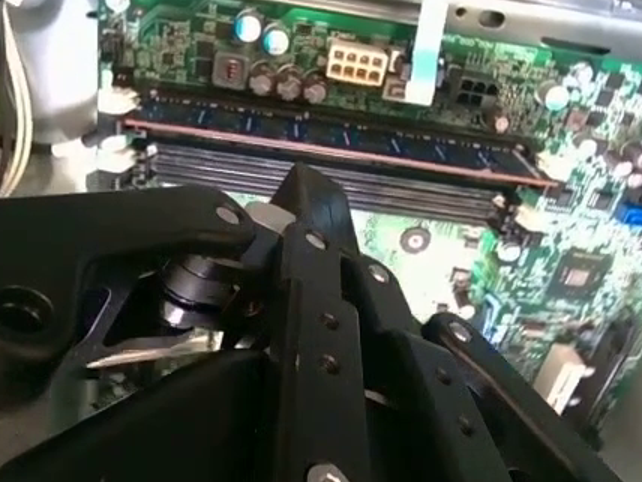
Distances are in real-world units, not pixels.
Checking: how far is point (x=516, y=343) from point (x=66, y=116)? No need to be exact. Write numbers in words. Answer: Two hundred ten millimetres.
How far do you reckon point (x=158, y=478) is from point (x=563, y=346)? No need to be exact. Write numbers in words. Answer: Two hundred forty-two millimetres.
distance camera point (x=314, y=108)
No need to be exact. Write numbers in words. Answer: Two hundred millimetres.
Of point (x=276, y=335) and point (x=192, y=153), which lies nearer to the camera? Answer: Point (x=276, y=335).
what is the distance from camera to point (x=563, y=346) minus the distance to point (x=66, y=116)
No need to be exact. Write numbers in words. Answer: Fifty-eight millimetres.
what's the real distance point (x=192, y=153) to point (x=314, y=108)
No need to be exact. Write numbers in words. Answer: Forty-six millimetres.
